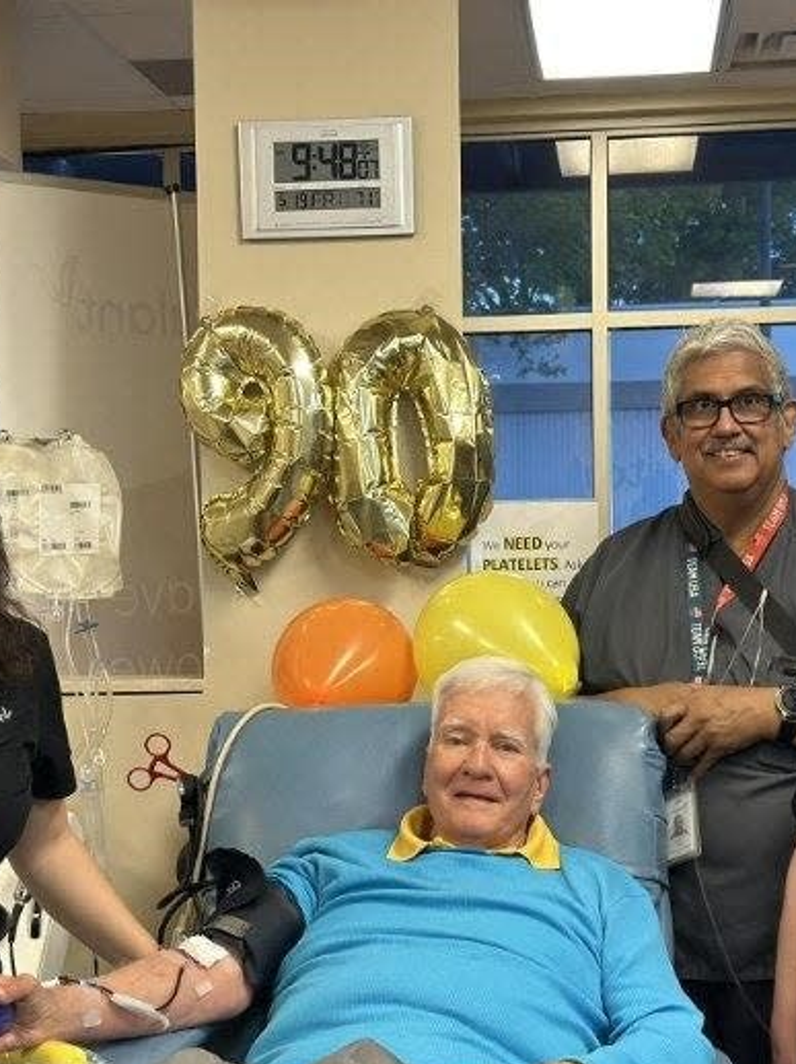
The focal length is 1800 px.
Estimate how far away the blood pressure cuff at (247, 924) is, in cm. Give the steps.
Edges: (205, 857), (285, 957)
Real span: about 16.9 cm
Apparent span = sqrt((285 - 205)^2 + (957 - 857)^2) = 128 px
Distance from the camera = focal length * real span / apparent span = 1800 * 16.9 / 128 = 237.7 cm
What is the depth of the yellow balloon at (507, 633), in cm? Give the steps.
Edges: (411, 636), (577, 637)
Real span: about 25.0 cm
Apparent span = sqrt((577 - 411)^2 + (637 - 636)^2) = 166 px
Distance from the camera = focal length * real span / apparent span = 1800 * 25.0 / 166 = 271.1 cm
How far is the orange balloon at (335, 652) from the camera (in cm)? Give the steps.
Edges: (272, 657), (414, 657)
Real span: about 22.7 cm
Apparent span = 414 - 272 = 142 px
Distance from the camera = focal length * real span / apparent span = 1800 * 22.7 / 142 = 287.7 cm
